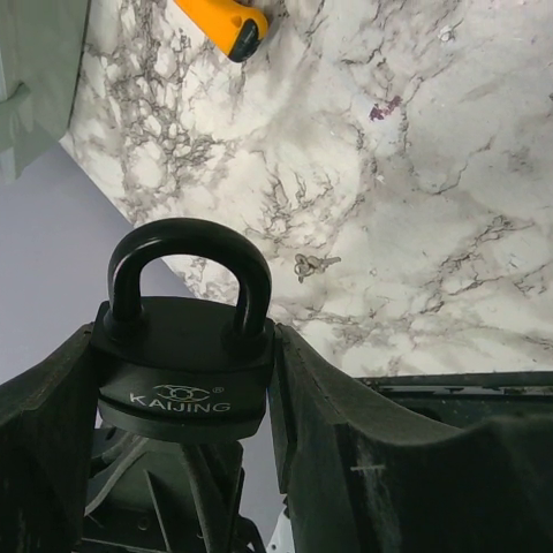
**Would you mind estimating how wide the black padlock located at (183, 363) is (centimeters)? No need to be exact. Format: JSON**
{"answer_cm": 5}

